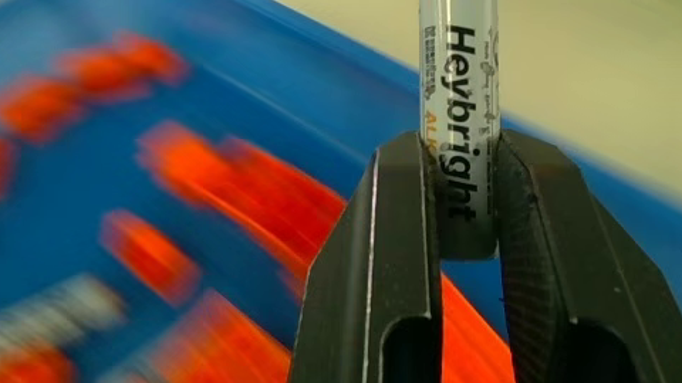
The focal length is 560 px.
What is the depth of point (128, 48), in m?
0.269
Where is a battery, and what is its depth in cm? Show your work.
Position in the image: (459, 16)
Opposite edges: (421, 118), (499, 117)
Span in pixels = √((499 - 421)² + (118 - 117)²) = 78 px
Physical span ≈ 1.2 cm
Depth = focal length × physical span / span in pixels = 560 × 1.2 / 78 = 8.6 cm
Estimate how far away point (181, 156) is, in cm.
22.9
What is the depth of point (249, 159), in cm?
22.3
